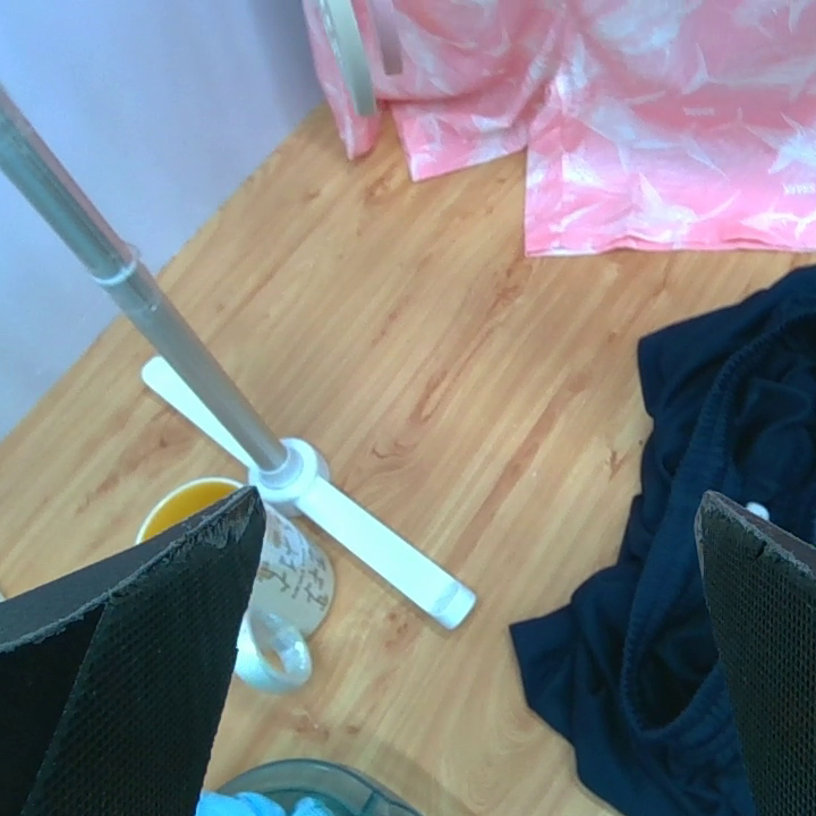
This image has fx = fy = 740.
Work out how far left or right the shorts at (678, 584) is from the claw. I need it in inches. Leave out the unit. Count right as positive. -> 4.6
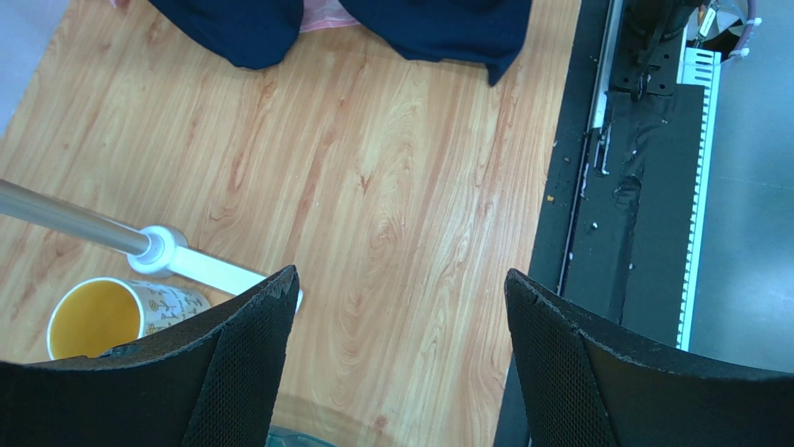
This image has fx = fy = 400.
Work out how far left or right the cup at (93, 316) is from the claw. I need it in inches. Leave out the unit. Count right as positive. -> -11.4
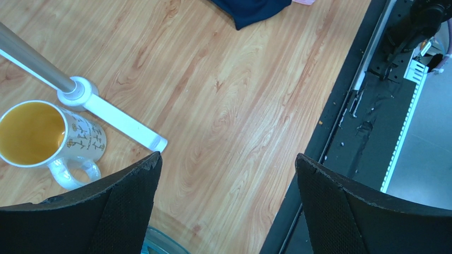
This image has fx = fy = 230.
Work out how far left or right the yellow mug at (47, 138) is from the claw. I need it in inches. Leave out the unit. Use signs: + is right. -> -11.2
